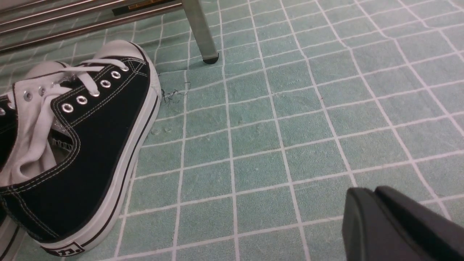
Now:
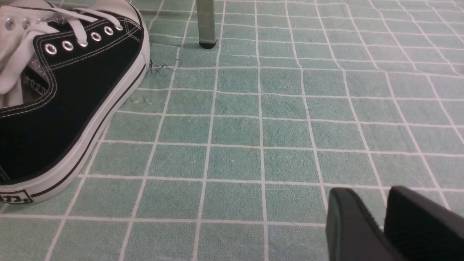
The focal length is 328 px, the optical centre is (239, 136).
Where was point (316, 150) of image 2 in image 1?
[337, 138]
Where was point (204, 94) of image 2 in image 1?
[218, 109]
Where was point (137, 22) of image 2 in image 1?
[140, 58]
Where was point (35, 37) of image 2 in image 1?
[52, 101]
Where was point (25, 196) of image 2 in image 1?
[76, 247]
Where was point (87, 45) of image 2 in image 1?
[99, 94]
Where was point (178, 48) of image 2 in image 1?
[184, 71]
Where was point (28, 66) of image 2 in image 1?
[52, 129]
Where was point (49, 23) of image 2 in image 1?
[61, 84]
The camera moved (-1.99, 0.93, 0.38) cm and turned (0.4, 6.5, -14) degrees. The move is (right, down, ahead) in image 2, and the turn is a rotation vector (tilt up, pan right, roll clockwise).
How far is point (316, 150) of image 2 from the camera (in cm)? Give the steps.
In image 1: (337, 138)
Lens distortion: small
Without the rotation = (337, 138) rotated by (-0.4, -6.5, 14) degrees = (294, 159)
Disparity in x = 294 - 316 = -22 px
Pixels from centre = 294 - 239 = 55 px
Depth = (focal length × move right - pixels from centre × move ahead) / disparity = (328 × (-1.99) - 55 × 0.38) / (-22) = (-652.72 - 20.9) / (-22) = -673.62 / (-22) = 30.6 cm
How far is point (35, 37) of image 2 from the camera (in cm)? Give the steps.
In image 1: (52, 101)
Lens distortion: small
Without the rotation = (52, 101) rotated by (-0.4, -6.5, 14) degrees = (15, 49)
Disparity in x = 15 - 35 = -20 px
Pixels from centre = 15 - 239 = -224 px
Depth = (focal length × move right - pixels from centre × move ahead) / disparity = (328 × (-1.99) - (-224) × 0.38) / (-20) = (-652.72 - (-85.12)) / (-20) = -567.6 / (-20) = 28.4 cm
